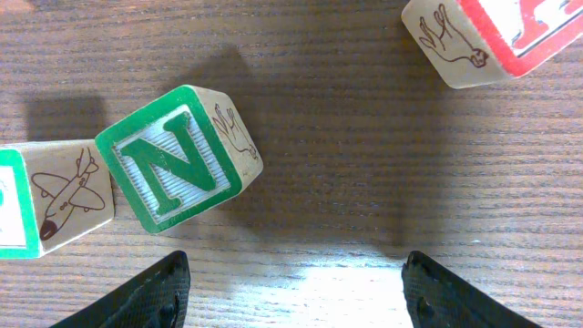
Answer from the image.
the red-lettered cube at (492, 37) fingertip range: 3.2 inches
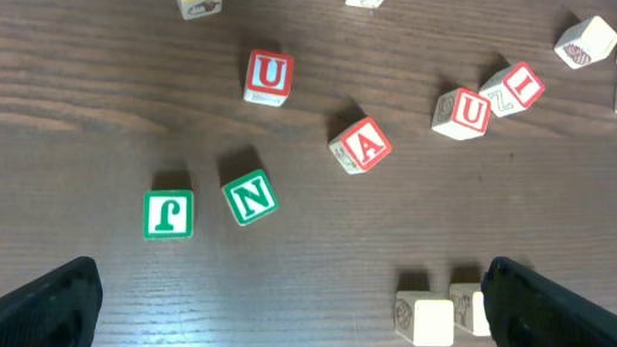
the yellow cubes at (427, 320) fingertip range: 8.6 inches
